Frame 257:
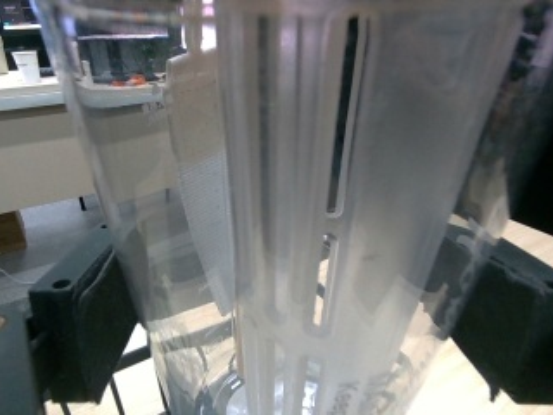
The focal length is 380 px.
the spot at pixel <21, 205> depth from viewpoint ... 1.28 m
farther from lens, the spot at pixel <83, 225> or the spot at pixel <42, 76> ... the spot at pixel <83, 225>
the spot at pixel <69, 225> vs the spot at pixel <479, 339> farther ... the spot at pixel <69, 225>
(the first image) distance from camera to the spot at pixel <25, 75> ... 1.24 m
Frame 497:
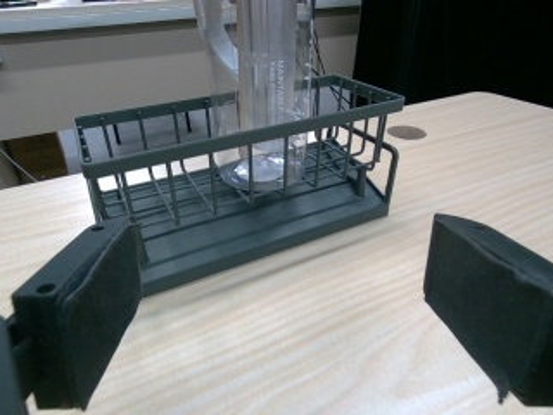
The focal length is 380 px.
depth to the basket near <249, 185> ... 0.27 m
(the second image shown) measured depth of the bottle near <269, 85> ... 0.24 m
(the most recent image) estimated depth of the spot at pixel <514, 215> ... 0.34 m
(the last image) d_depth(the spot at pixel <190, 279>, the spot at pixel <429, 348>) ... 0.04 m
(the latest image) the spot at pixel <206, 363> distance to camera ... 0.21 m
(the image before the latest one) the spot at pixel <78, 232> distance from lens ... 1.79 m
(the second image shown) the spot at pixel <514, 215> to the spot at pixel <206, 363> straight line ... 0.29 m
